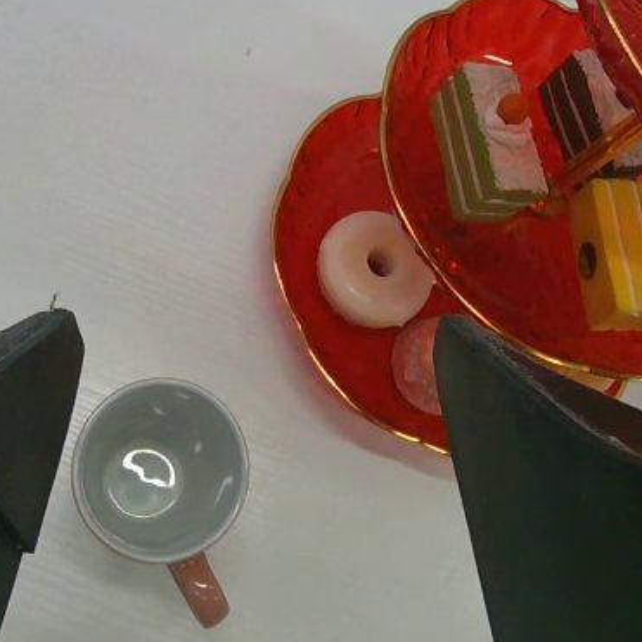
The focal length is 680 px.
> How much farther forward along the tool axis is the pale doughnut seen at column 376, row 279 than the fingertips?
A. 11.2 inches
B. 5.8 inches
B
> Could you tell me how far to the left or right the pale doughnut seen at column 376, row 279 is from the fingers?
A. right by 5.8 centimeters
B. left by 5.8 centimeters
A
